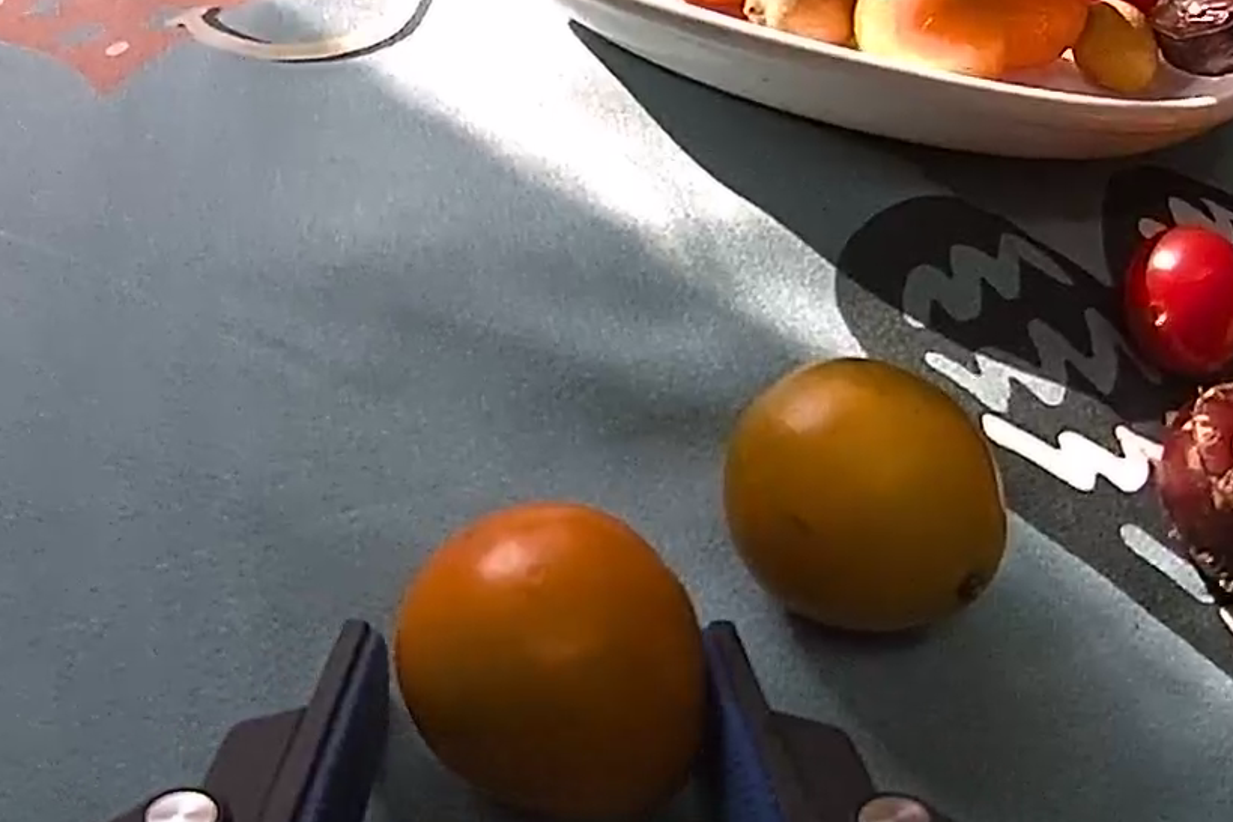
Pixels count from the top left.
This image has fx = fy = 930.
If this photo were flipped top-to-bottom, which side of the small red fruit at (1190, 278) would the orange fruit at (546, 645) be on: right or left?
Left.
If the wrist camera rolled 180 degrees about its lens axis, on which side of the orange fruit at (546, 645) would the small red fruit at (1190, 278) appear, right or left?
Left.
